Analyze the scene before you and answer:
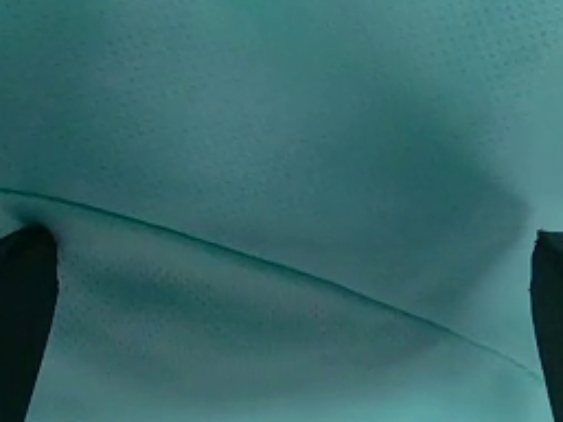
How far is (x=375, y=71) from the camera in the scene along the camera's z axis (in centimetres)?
13.9

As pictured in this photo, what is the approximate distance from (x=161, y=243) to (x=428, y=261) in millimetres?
51

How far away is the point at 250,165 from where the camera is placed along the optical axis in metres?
0.147

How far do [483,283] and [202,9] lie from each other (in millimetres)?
82

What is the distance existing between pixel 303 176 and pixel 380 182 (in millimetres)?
14

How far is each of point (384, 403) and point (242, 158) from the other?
75 millimetres

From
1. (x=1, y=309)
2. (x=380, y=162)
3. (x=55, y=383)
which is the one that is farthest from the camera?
(x=55, y=383)

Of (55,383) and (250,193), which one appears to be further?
(55,383)

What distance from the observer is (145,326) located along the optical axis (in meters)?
0.168

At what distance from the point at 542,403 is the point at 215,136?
108 mm

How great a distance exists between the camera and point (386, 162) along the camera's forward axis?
0.493 ft

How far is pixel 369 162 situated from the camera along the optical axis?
150mm

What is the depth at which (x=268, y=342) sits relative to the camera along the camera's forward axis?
0.175 metres

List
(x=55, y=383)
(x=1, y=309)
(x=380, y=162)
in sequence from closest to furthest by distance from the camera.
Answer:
(x=1, y=309)
(x=380, y=162)
(x=55, y=383)

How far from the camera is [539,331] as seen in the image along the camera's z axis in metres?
0.143

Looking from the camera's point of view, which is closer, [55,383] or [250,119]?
[250,119]

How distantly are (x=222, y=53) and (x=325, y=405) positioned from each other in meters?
0.089

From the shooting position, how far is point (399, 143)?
0.486ft

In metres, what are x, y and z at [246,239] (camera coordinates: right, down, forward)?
(-0.006, 0.005, 0.157)

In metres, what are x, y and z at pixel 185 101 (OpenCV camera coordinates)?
(-0.015, -0.018, 0.138)

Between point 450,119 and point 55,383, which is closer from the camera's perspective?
point 450,119

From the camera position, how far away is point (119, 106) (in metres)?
0.137

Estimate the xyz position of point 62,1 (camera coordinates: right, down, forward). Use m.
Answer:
(-0.032, -0.031, 0.125)
